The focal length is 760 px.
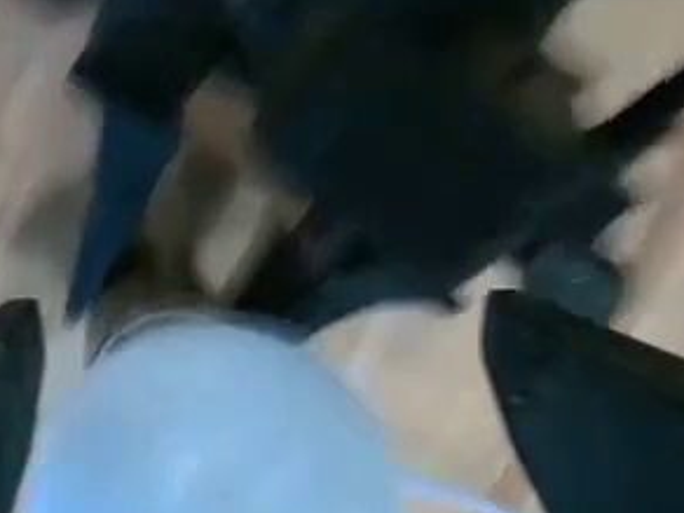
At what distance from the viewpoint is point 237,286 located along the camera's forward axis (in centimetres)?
23.9

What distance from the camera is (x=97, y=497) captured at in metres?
0.106

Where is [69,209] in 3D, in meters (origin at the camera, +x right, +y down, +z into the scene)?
(-0.086, -0.015, 0.228)

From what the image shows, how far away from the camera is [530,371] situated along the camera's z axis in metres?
0.101

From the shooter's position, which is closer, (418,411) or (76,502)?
(76,502)

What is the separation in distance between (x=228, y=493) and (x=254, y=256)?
0.451ft

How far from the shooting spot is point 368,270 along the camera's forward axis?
197mm

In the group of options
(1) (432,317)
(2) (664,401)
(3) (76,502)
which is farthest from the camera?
(1) (432,317)

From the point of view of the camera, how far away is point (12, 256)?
0.226m

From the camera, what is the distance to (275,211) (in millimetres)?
247

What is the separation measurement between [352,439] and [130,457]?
0.035 meters

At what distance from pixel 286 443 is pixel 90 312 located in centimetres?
11.8

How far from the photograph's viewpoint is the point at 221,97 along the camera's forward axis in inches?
9.27

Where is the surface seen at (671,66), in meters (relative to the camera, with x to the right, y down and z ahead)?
(0.110, -0.065, 0.281)

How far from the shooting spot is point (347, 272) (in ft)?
0.657

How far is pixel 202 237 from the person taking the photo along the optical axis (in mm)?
245

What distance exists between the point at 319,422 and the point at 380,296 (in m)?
0.087

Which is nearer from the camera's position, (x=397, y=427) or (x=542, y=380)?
(x=542, y=380)

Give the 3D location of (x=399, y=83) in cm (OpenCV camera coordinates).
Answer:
(0.8, -2.6, 11.7)

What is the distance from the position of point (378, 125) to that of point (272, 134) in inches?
0.66

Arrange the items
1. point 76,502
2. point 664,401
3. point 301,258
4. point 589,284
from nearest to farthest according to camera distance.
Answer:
1. point 664,401
2. point 76,502
3. point 589,284
4. point 301,258

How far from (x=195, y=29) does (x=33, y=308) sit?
0.281ft

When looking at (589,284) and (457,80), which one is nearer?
(457,80)
